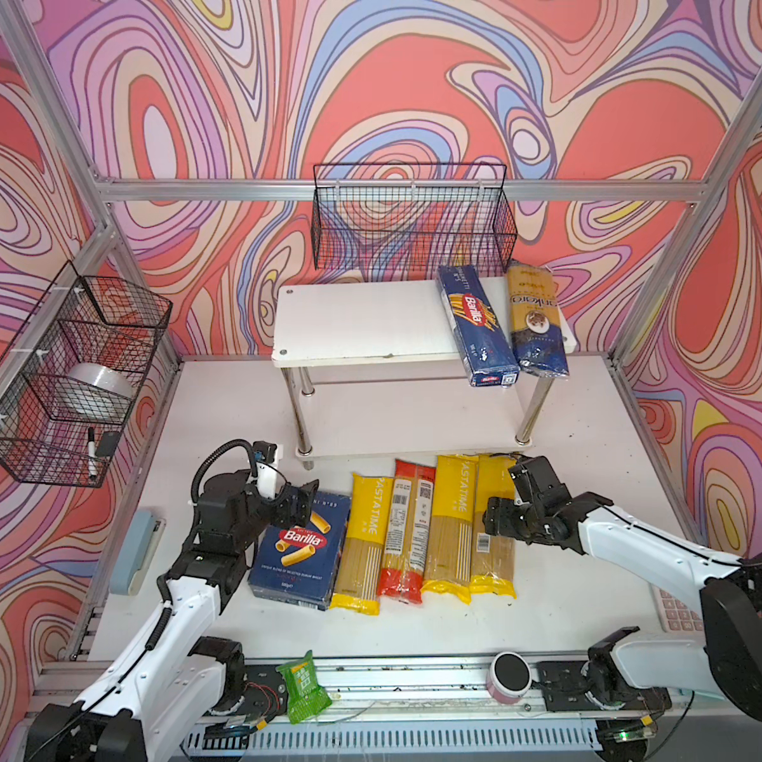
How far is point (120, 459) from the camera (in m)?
1.023
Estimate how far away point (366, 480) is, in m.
0.976
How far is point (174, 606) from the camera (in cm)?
53.9
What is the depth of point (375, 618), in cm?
82.1
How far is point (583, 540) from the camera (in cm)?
61.9
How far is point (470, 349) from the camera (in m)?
0.714
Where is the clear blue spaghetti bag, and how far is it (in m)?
(538, 338), 0.738 m
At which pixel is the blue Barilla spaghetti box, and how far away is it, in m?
(485, 348), 0.750 m
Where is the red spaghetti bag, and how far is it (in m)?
(402, 571), 0.840 m
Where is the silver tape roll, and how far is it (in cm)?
(96, 390), 70.7 cm
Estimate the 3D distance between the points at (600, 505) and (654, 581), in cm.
12.3
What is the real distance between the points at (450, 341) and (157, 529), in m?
0.670
